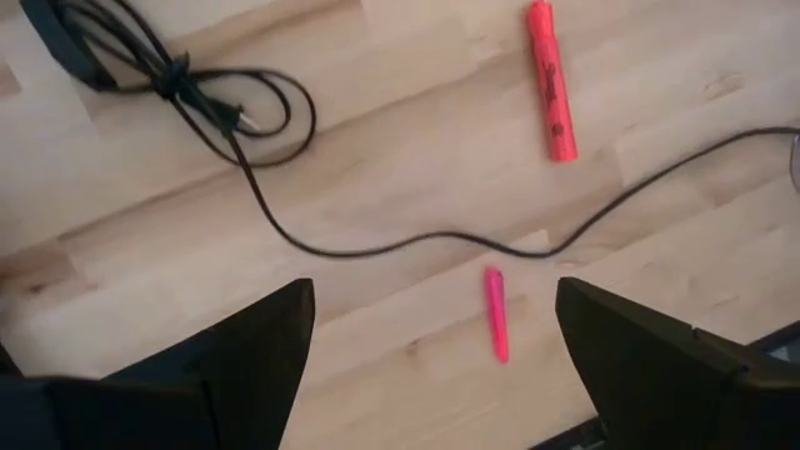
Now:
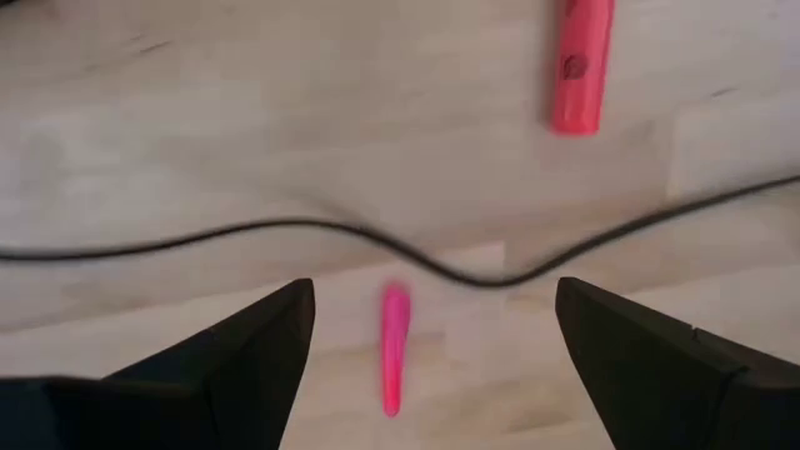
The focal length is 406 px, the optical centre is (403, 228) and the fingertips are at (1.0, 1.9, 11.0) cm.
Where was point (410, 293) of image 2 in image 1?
[500, 271]
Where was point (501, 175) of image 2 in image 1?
[533, 191]
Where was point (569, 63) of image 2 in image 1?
[555, 127]
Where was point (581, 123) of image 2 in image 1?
[568, 155]
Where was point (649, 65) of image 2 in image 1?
[592, 121]
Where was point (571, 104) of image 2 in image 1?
[561, 147]
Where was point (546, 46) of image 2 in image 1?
[540, 123]
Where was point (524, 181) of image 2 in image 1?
[546, 192]
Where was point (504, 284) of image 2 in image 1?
[551, 253]
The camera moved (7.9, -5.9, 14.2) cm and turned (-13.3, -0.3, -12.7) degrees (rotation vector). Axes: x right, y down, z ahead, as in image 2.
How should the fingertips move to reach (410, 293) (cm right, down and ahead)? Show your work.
In image 1: (500, 271)
Lens distortion: small
Corrected for the turn = (500, 271) rotated by (13.3, 0.3, 12.7) degrees = (501, 198)
Shift in y = 198 - 293 = -95 px
Pixels from centre = 198 - 228 = -30 px
Depth = (focal length * move down - pixels from centre * move ahead) / shift = (406 * (-5.9) - (-30) * 14.2) / (-95) = (-2395.4 - (-426)) / (-95) = -1969.4 / (-95) = 20.7 cm
Right of the camera = (x - centre x) * depth / focal length = (410 - 403) * 20.7 / 406 = 0.4 cm
Down from the camera = (y - centre y) * depth / focal length = (293 - 228) * 20.7 / 406 = 3.3 cm
From the fingertips = (right, down, depth) - fingertips = (0.4, 3.3, 20.7) - (1.0, 1.9, 11.0) = (-0.6, 1.4, 9.7) cm
If I closed now, would that point be between the fingertips? no
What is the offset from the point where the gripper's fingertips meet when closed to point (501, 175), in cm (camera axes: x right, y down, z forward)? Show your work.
In image 1: (533, 191)
Lens distortion: small
Corrected for the turn = (533, 191) rotated by (13.3, 0.3, 12.7) degrees = (557, 125)
Shift in x = 557 - 501 = 56 px
Pixels from centre = 557 - 403 = 154 px
Depth = (focal length * move right - pixels from centre * move ahead) / shift = (406 * 7.9 - 154 * 14.2) / 56 = (3207.4 - 2186.8) / 56 = 1020.6 / 56 = 18.2 cm
Right of the camera = (x - centre x) * depth / focal length = (501 - 403) * 18.2 / 406 = 4.4 cm
Down from the camera = (y - centre y) * depth / focal length = (175 - 228) * 18.2 / 406 = -2.4 cm
From the fingertips = (right, down, depth) - fingertips = (4.4, -2.4, 18.2) - (1.0, 1.9, 11.0) = (3.4, -4.3, 7.2) cm
If I closed now, would that point be between the fingertips? no
